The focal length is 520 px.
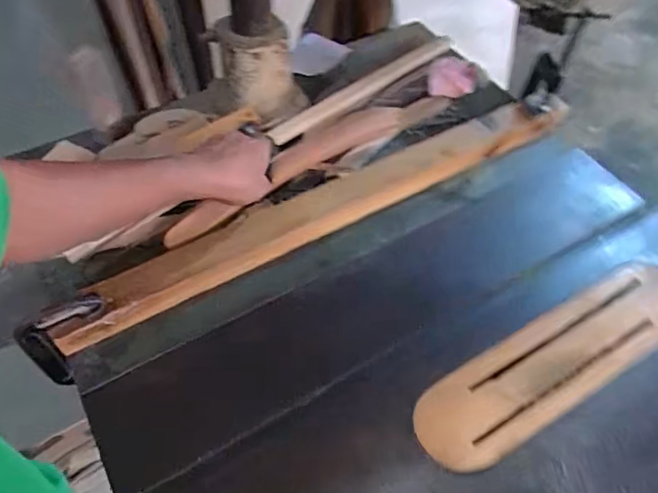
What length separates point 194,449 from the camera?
51.8cm

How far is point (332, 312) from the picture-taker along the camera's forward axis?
0.621 m

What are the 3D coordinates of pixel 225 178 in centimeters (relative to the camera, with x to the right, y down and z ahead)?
(-11.2, -7.4, 55.8)

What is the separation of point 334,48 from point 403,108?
17.5 centimetres

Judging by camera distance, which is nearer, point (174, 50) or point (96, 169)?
point (96, 169)

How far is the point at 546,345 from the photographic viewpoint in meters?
0.598

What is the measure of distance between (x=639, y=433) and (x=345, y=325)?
1.068 feet

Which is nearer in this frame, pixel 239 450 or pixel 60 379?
pixel 239 450

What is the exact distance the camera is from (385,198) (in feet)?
2.296

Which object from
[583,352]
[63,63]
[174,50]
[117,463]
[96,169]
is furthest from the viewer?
[174,50]

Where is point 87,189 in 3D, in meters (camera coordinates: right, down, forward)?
(-0.208, -0.049, 0.437)

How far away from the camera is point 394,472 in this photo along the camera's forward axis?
1.679ft

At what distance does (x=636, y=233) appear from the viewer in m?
0.701

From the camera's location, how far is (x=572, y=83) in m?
2.160

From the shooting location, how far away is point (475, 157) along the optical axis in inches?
29.35

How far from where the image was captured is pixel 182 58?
2143mm

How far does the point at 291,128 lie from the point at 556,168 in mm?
391

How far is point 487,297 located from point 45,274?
0.550 metres

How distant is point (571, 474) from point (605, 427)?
2.59 inches

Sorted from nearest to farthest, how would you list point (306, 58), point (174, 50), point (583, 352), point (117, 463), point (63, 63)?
point (117, 463), point (583, 352), point (63, 63), point (306, 58), point (174, 50)

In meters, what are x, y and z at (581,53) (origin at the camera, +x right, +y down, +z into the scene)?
(1.023, -0.781, 2.122)

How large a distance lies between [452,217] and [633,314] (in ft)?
0.790

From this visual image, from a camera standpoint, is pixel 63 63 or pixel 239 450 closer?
pixel 239 450
